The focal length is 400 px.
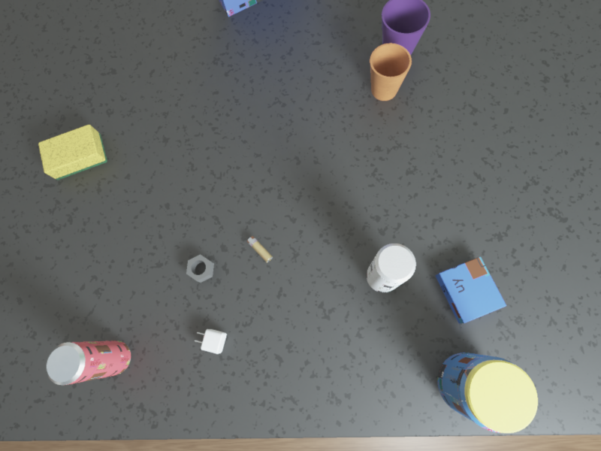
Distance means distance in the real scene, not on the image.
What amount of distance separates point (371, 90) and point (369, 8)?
7.41 inches

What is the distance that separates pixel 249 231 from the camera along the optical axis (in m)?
0.688

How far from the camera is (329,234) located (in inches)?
26.67

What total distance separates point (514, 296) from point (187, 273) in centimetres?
52.5

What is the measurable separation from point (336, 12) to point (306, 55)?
11.5 centimetres

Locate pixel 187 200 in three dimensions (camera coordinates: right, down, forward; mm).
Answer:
(-202, -45, 711)

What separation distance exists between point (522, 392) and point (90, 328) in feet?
2.106

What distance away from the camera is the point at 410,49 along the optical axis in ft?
2.385

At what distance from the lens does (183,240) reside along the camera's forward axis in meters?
0.692

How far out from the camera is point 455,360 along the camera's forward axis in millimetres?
569

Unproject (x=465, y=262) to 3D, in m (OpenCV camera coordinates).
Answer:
(0.258, 0.058, 0.624)

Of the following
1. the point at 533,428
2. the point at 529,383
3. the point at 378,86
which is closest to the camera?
the point at 529,383

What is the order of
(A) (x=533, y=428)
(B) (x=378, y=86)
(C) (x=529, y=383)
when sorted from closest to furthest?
(C) (x=529, y=383)
(A) (x=533, y=428)
(B) (x=378, y=86)

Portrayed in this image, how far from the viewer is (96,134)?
73.7cm

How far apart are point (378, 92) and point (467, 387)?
1.626 feet

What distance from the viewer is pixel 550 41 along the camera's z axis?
0.745 meters

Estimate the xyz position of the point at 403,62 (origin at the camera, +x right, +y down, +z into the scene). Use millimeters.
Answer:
(177, -281, 687)

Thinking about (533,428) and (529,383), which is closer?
(529,383)

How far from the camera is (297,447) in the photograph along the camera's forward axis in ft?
4.694

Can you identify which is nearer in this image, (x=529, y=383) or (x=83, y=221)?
(x=529, y=383)

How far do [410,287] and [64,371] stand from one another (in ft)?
1.665

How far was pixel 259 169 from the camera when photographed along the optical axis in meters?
0.717

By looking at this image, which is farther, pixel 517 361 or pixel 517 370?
pixel 517 361
